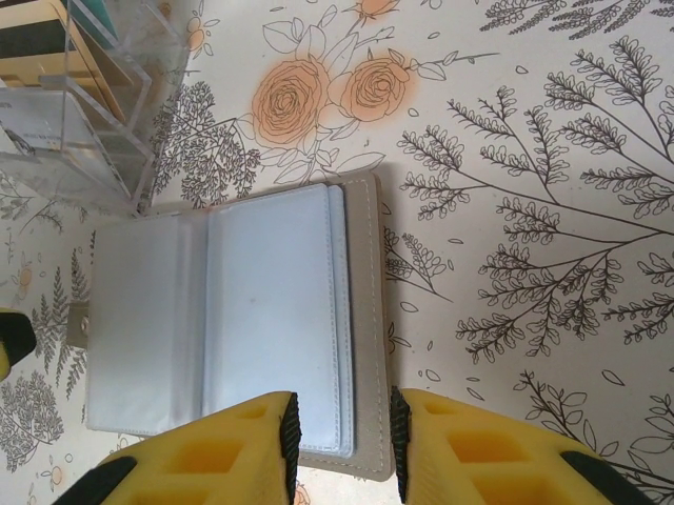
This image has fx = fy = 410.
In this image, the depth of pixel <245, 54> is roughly 19.5 cm.
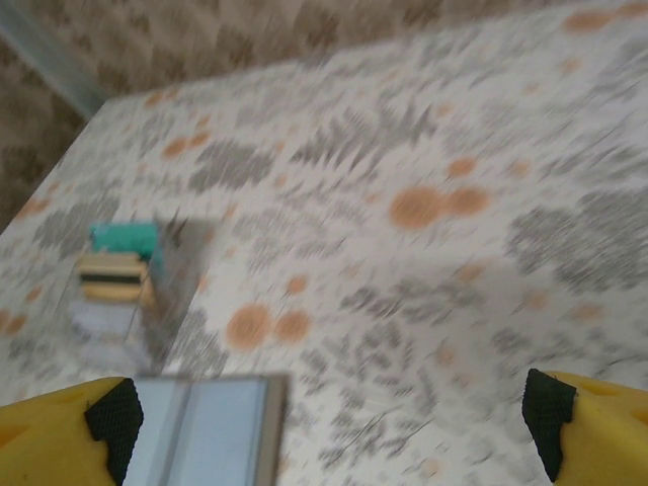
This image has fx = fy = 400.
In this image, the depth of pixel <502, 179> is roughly 32.0 cm.
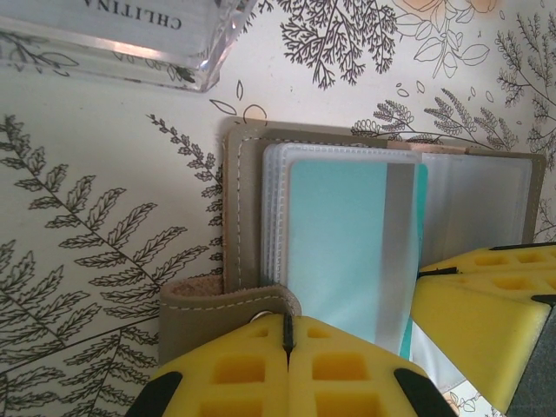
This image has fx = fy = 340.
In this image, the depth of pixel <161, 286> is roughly 8.7 cm.
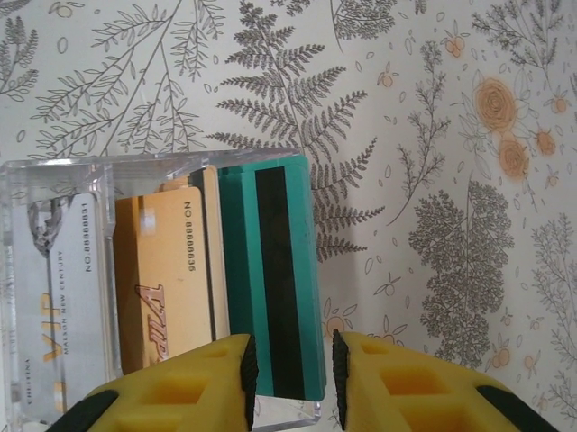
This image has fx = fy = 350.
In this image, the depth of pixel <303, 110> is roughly 20.3 cm.
